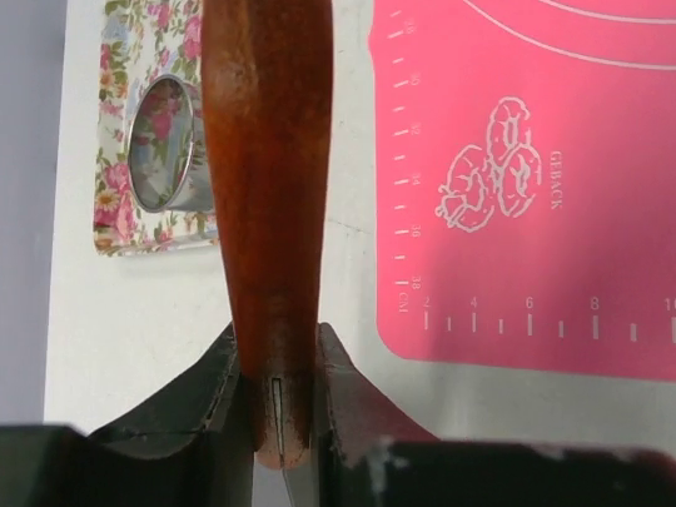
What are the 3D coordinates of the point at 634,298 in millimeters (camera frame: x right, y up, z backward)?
(80, -12, -151)

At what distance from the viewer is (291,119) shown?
0.217 ft

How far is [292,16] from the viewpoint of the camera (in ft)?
0.21

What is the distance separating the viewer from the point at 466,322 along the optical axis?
0.611 ft

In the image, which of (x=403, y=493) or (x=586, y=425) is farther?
(x=586, y=425)

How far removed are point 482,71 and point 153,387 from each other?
0.881ft

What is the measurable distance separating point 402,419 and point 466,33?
155mm

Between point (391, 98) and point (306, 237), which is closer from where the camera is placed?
point (306, 237)

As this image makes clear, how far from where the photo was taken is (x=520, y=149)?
177 millimetres

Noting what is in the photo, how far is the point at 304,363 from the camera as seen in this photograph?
0.321 feet

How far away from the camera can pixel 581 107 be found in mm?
165

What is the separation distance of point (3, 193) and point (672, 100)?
21.35 inches

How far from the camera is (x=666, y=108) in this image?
149 millimetres

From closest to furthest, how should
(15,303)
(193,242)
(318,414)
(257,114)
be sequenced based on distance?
1. (257,114)
2. (318,414)
3. (193,242)
4. (15,303)

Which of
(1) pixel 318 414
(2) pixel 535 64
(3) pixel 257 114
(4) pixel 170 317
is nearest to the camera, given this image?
(3) pixel 257 114

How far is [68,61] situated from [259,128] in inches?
20.34

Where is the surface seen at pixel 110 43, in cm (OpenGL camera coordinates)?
(-16.9, 15.6, -39.5)

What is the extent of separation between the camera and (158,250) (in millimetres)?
322

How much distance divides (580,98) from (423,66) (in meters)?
0.06

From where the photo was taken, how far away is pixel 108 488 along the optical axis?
0.04 metres

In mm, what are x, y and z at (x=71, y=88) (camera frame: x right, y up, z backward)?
(-242, 150, -481)

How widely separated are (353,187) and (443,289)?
0.199 ft
